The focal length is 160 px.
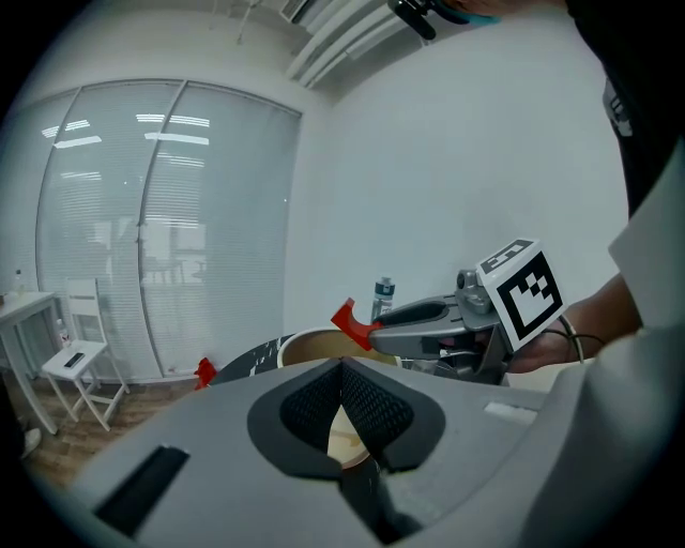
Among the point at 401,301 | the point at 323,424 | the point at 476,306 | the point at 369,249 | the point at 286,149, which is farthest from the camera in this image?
the point at 286,149

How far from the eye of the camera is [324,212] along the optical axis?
114.2 cm

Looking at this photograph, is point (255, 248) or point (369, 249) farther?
point (255, 248)

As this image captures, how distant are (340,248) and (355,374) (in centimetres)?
98.9

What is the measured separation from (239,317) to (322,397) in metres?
1.35

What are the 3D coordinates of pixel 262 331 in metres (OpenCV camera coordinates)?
(-0.685, 0.487, 1.271)

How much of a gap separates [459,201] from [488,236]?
19.1cm

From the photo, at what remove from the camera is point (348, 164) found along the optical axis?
100.4cm

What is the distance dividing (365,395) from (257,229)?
1.31 m

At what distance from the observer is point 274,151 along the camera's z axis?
107.7cm

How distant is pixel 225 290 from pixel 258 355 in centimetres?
86.0

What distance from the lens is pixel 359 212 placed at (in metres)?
0.95

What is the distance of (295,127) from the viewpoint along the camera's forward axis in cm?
112.8

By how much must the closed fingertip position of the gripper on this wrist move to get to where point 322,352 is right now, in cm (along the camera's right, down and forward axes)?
(-4.7, 10.3, 19.4)

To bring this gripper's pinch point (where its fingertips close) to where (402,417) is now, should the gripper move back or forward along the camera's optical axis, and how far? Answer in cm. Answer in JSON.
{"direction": "back", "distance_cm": 6.0}

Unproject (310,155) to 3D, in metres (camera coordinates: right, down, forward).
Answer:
(-0.282, -1.071, 1.248)

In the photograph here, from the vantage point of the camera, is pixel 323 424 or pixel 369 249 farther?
pixel 369 249

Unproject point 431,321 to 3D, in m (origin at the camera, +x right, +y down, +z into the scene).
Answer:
(0.091, 0.048, 0.148)

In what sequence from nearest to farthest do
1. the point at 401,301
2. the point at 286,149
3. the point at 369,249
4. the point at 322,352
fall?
the point at 322,352 < the point at 401,301 < the point at 369,249 < the point at 286,149

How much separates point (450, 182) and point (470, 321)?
757mm

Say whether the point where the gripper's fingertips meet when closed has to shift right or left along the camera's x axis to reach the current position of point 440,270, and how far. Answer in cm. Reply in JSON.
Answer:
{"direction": "right", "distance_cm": 42.5}

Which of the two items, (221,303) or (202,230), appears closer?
(202,230)

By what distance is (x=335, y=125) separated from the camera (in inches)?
43.37

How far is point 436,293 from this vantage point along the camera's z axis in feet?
2.19

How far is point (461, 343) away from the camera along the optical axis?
12.1cm

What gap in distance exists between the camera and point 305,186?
1277 millimetres

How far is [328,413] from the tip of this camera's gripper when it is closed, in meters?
0.05
